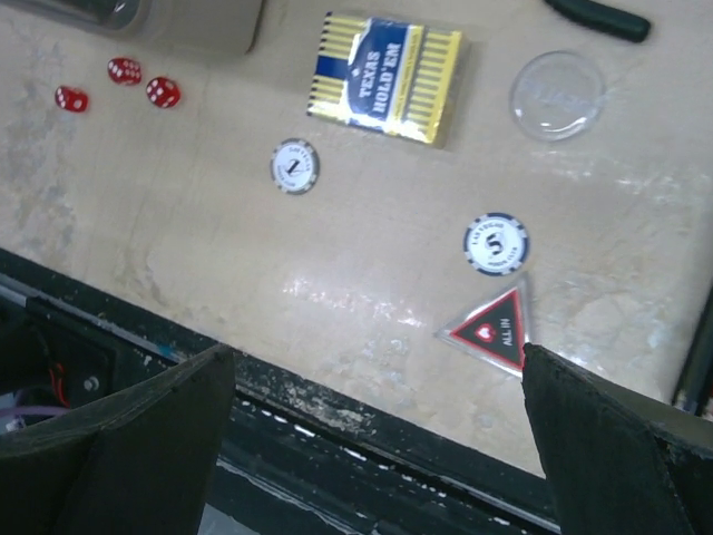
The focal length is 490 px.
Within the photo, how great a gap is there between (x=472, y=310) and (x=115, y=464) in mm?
259

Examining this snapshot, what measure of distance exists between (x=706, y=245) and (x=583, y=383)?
0.210 m

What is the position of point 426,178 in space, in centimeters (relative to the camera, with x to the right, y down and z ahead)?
(4.6, -5.8, 31.6)

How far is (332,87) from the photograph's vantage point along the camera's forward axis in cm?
31.3

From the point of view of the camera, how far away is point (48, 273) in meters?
0.496

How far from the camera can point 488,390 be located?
1.042 feet

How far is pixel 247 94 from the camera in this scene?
365 mm

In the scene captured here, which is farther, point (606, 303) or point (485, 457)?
point (485, 457)

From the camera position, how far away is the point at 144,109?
41.0 cm

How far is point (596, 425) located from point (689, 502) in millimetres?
29

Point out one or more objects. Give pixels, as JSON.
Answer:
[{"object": "clear round disc", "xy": [556, 95]}]

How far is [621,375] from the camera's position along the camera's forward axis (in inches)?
11.05

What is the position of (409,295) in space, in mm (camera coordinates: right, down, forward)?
(37, 20, 333)

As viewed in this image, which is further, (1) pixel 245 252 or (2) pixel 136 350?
(2) pixel 136 350

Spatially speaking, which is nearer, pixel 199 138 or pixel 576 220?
pixel 576 220

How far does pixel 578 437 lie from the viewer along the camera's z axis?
4.04 inches

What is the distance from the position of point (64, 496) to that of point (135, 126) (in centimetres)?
40.5

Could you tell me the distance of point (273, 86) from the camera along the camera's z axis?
35.5 cm
